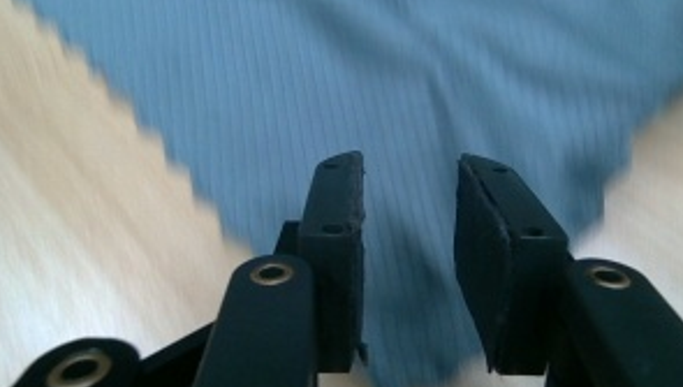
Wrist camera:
<question>How far is the cloth @ (401,54) located from the surface at (417,114) (mm)? Leave out the unit.</question>
<answer>20</answer>
<question>Compared with the surface at (283,40), is the surface at (670,246) closer to the camera? True or false?</question>
<answer>true</answer>
<question>From the camera's point of view, is the surface at (647,307) or the cloth @ (401,54) farther away?</question>
<answer>cloth @ (401,54)</answer>
<question>How far is the surface at (283,40) away from the surface at (670,246) (mm)? Leave out the unit.</question>
<answer>115</answer>
<question>What is the distance between the surface at (545,103) and the surface at (100,158), measured point to point (mm)? Leave out the unit.</question>
<answer>117</answer>
<question>Guess how far the surface at (561,56) is from the lens. Answer in mm. Leave out the unit.</question>
<answer>135</answer>
<question>What depth does the camera see the surface at (100,158) at (mm)? Leave out the unit.</question>
<answer>135</answer>
<question>Along the viewing direction, how far away is the surface at (545,103) (mm)? Leave out the unit.</question>
<answer>127</answer>
